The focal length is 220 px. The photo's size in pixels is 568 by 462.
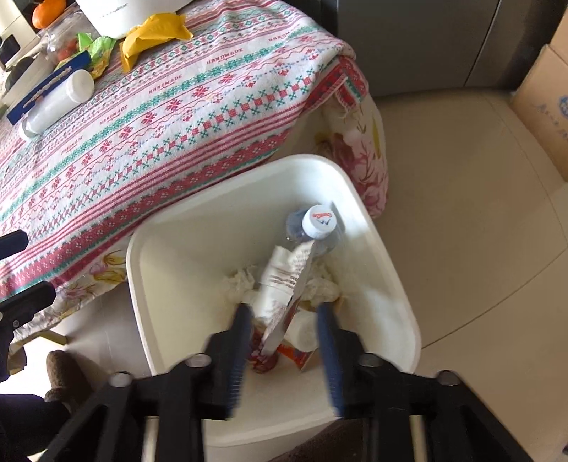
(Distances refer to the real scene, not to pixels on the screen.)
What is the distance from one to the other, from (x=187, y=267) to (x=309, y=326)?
156 mm

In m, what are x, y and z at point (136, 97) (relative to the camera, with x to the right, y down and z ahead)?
(-0.156, -0.144, 0.192)

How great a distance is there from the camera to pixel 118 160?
0.587 ft

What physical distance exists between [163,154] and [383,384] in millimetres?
213

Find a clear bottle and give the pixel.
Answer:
[316,224]

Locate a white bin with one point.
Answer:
(251,192)

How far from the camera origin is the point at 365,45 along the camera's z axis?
1.067 feet

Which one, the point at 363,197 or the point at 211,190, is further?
the point at 363,197

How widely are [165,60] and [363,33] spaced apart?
334 mm

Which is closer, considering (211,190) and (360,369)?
(360,369)

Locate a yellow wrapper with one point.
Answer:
(153, 36)

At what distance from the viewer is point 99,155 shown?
0.590ft

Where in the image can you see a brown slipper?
(64, 377)

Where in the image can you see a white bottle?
[57,103]

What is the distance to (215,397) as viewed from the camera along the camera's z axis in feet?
0.206

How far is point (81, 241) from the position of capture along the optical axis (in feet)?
0.574

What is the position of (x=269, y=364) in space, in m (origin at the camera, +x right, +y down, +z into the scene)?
(-0.020, 0.184, 0.303)

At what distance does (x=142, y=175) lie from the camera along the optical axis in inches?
7.05

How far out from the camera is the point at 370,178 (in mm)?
286

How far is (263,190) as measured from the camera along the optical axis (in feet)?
0.779

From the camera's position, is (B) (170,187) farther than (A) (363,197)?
No

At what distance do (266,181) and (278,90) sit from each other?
87 mm

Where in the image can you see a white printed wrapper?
(284, 281)
